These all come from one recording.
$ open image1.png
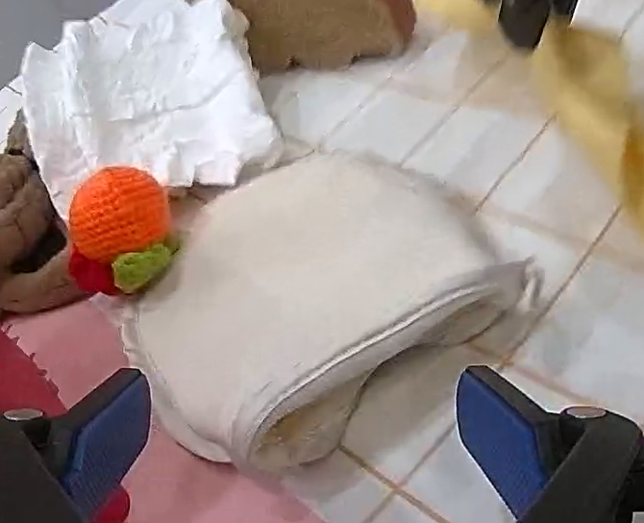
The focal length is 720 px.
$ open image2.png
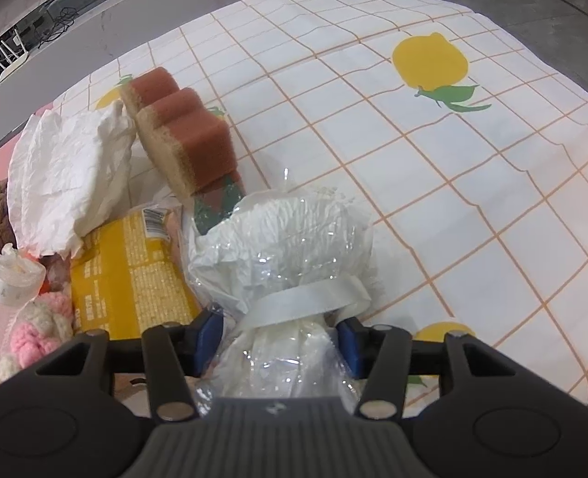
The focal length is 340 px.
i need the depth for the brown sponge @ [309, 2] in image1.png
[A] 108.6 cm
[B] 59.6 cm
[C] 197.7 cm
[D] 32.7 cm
[D]
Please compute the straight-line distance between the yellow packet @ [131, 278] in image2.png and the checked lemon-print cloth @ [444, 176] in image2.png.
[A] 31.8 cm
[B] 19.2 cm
[B]
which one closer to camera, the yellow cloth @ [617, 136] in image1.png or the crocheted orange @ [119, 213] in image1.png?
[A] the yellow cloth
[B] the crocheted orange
[A]
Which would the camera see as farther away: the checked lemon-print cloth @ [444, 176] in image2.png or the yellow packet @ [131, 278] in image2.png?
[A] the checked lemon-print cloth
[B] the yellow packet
[A]
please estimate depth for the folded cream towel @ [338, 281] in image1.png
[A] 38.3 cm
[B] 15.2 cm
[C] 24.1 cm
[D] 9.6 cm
[C]
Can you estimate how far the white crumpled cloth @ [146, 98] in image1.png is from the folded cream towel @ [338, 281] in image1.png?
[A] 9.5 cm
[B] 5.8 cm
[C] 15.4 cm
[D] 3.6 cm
[C]
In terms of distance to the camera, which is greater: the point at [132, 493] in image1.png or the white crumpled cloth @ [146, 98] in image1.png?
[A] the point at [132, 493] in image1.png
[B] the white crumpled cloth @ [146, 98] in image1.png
[B]
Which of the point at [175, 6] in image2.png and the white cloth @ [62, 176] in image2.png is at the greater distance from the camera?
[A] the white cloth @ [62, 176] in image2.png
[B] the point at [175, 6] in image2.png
[B]
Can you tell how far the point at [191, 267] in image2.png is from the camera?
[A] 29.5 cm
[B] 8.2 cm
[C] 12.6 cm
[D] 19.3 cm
[C]
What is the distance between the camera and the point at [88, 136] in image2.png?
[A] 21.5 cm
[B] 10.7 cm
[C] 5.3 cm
[A]
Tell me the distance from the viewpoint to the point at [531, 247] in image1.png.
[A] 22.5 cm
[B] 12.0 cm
[A]
